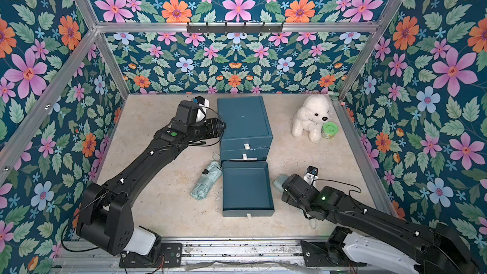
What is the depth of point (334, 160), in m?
0.98
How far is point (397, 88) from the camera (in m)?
0.88
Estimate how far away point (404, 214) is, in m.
0.85
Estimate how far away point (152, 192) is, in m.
0.89
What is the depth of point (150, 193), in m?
0.89
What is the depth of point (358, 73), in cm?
111.8
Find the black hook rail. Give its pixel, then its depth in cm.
(244, 29), 93.6 cm
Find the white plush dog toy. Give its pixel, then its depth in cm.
(316, 110), 92.3 cm
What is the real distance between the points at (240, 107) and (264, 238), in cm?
48.1
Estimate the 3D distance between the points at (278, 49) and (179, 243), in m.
0.90
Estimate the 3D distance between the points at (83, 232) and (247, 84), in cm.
96.0
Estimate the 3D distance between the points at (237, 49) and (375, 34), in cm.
58.6
